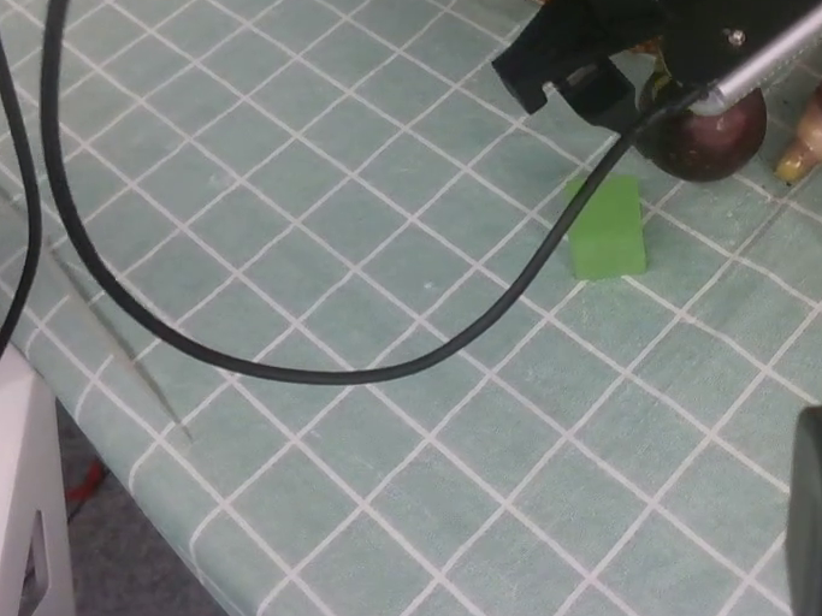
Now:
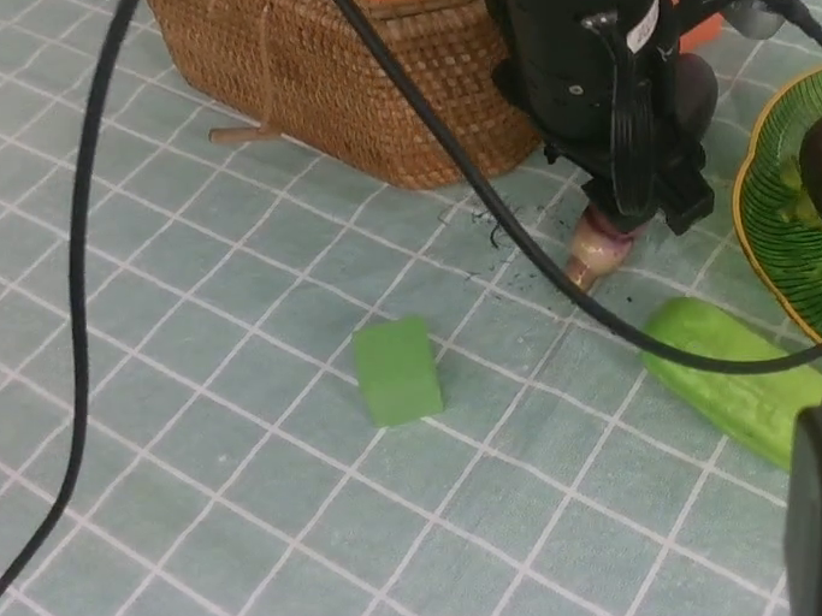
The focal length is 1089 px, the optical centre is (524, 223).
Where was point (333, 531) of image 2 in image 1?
[528, 369]
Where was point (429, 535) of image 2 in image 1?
[619, 388]
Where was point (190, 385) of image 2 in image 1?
[403, 213]
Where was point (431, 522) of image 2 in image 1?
[623, 376]
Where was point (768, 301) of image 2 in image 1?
out of view
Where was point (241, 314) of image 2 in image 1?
[455, 153]
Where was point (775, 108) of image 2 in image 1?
out of view
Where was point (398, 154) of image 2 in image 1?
hidden
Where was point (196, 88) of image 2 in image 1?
out of view
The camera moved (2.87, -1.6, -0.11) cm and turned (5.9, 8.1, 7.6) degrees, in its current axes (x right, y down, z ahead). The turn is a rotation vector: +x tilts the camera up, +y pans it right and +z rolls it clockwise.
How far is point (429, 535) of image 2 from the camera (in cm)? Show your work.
Same point in image 1: (619, 388)
Lens distortion: small
Without the rotation = (619, 388) rotated by (-5.9, -8.1, -7.6) degrees = (494, 500)
Parallax in x = 494 - 429 = 65 px
Pixels from centre = 494 - 524 = -30 px
Depth = (focal length * move right - pixels from centre * move ahead) / parallax = (1089 * 2.87 - (-30) * (-0.11)) / 65 = (3125.43 - 3.3) / 65 = 3122.13 / 65 = 48.0 cm
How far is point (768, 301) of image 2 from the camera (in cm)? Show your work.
Same point in image 1: out of view, so can't triangulate
Estimated depth ~ 54.1 cm
